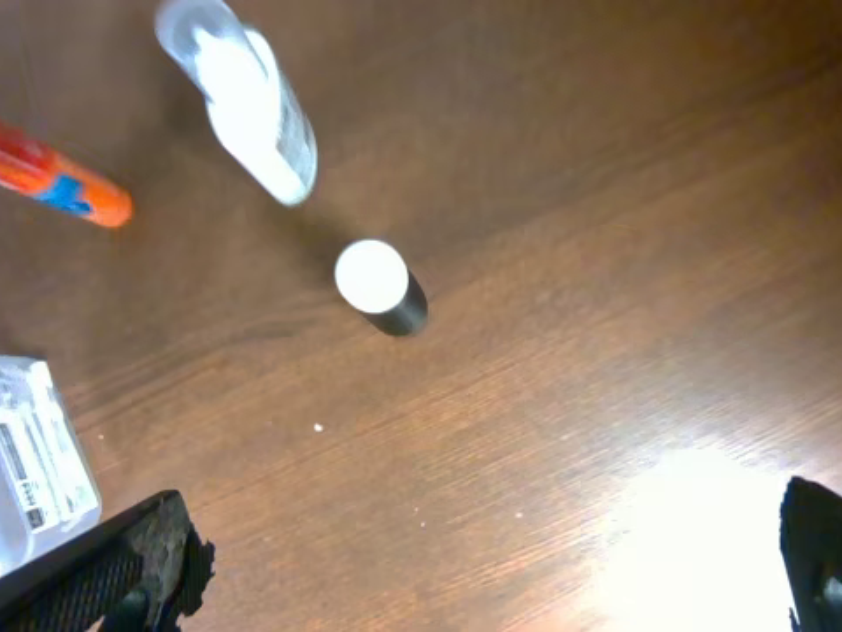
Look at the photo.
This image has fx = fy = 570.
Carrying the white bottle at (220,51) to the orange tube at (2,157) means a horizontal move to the left in the frame.
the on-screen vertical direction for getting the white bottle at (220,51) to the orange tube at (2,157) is down
